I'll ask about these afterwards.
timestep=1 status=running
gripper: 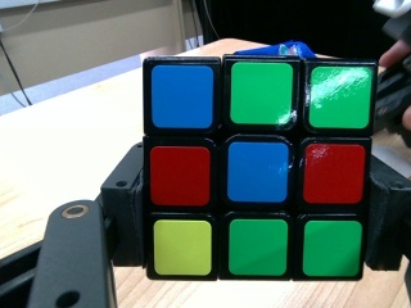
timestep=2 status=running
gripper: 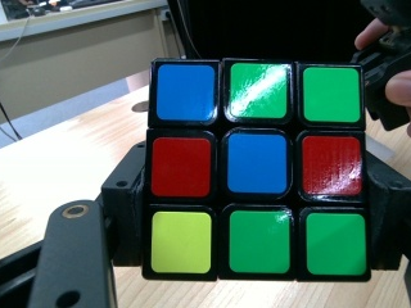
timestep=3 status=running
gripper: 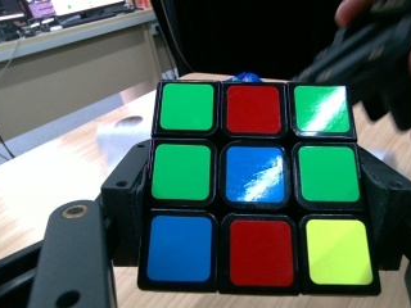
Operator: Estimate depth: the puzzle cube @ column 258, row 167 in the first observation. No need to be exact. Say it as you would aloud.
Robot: Seven centimetres.
